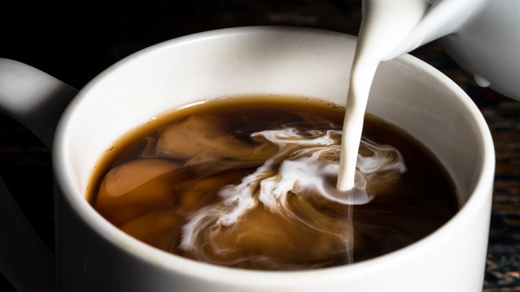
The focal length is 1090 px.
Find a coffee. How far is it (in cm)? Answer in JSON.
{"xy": [269, 187], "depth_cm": 24.2}
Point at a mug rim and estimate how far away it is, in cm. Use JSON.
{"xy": [239, 273], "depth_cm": 18.5}
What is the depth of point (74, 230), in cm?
20.0
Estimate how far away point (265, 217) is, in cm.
23.2
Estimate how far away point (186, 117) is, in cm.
26.6
